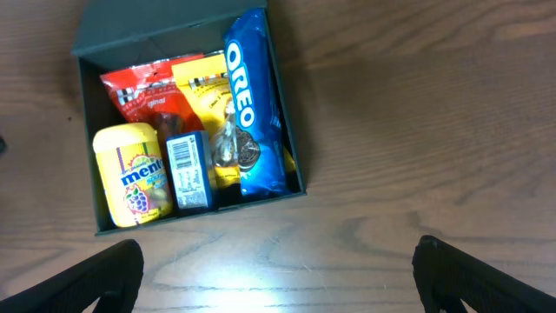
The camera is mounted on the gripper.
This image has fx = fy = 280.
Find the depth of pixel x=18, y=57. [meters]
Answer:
0.373 m
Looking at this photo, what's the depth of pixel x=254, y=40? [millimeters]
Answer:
257 mm
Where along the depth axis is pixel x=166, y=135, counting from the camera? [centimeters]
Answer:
28.9 cm
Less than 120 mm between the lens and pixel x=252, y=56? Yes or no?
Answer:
no
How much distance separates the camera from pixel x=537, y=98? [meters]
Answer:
0.307 m
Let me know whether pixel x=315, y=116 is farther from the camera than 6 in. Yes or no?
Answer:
yes
